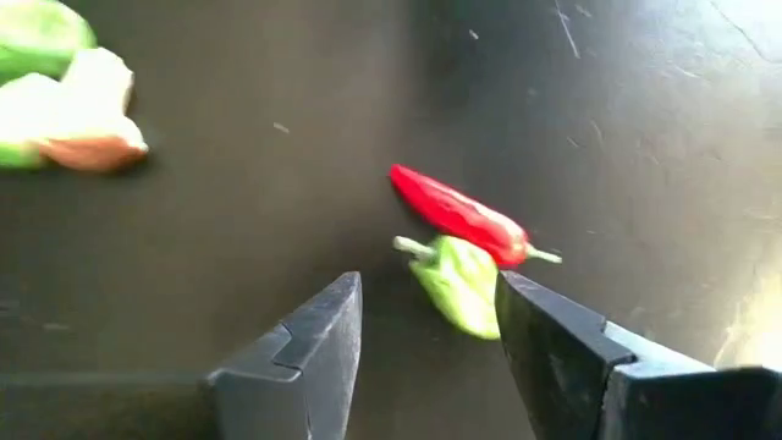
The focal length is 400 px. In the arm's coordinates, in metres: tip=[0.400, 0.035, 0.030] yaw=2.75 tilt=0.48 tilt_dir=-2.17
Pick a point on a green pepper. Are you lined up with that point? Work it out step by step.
Green pepper: pixel (456, 284)
Spot straight below the gripper: (425, 285)
Error right in the picture ≈ 0.009 m
Error up in the picture ≈ 0.001 m
Picture right, in the arm's axes = (cos(yaw), sin(yaw)) = (cos(2.75), sin(2.75)) = (-0.924, 0.382)
Picture up, in the arm's axes = (-sin(yaw), cos(yaw)) = (-0.382, -0.924)
Move = error right × picture right + error up × picture up = 0.009 × (-0.924, 0.382) + 0.001 × (-0.382, -0.924) = (-0.009, 0.003) m
New position = tip + move = (0.400, 0.035) + (-0.009, 0.003) = (0.391, 0.038) m
Length of the move = √((-0.009)² + 0.003²) = 0.009 m
Lined up (within 0.02 m)? 0.009 < 0.02, so yes
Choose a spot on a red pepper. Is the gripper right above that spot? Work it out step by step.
Red pepper: pixel (458, 214)
Spot straight below the gripper: (425, 285)
Error right in the picture ≈ 0.012 m
Error up in the picture ≈ 0.024 m
Picture right, in the arm's axes = (cos(yaw), sin(yaw)) = (cos(2.75), sin(2.75)) = (-0.924, 0.382)
Picture up, in the arm's axes = (-sin(yaw), cos(yaw)) = (-0.382, -0.924)
Move = error right × picture right + error up × picture up = 0.012 × (-0.924, 0.382) + 0.024 × (-0.382, -0.924) = (-0.020, -0.018) m
New position = tip + move = (0.400, 0.035) + (-0.020, -0.018) = (0.380, 0.017) m
Length of the move = √((-0.020)² + (-0.018)²) = 0.027 m
Lined up (within 0.02 m)? 0.027 ≥ 0.02, so no
